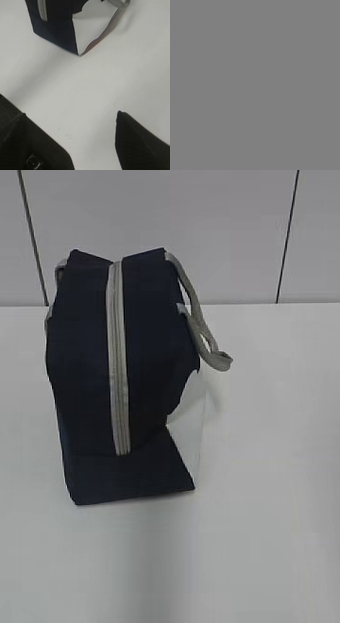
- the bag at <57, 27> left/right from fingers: left: 0.9 in
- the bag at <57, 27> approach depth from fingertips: 12.8 in
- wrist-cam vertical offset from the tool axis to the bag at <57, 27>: up: 0.7 in
